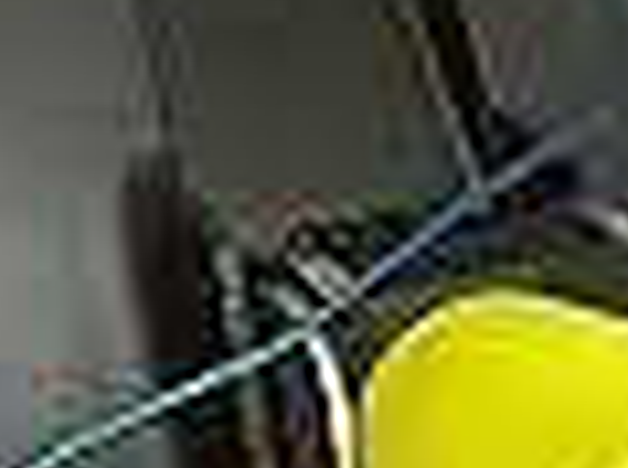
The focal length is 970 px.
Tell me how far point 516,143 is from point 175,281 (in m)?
0.23

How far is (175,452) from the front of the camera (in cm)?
39.7

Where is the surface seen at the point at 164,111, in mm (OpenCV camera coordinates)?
(-75, -61, 475)

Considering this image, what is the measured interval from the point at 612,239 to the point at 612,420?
0.993 feet

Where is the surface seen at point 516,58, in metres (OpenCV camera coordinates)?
(0.114, -0.100, 0.553)

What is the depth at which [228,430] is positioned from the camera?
0.39 metres

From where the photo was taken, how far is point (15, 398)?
388 mm

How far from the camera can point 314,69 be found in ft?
1.72

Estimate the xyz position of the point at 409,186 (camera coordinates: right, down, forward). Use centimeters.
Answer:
(5.1, -2.7, 53.0)

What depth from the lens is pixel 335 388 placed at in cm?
35.1

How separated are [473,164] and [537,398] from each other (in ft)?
1.25

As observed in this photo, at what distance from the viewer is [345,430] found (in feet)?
1.15

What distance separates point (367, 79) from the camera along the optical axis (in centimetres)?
53.9

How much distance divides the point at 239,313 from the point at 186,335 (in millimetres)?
34

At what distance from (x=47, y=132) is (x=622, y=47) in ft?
1.17

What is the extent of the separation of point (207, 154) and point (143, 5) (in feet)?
0.28

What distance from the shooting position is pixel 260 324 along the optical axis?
382 mm

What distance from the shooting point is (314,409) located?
14.33 inches
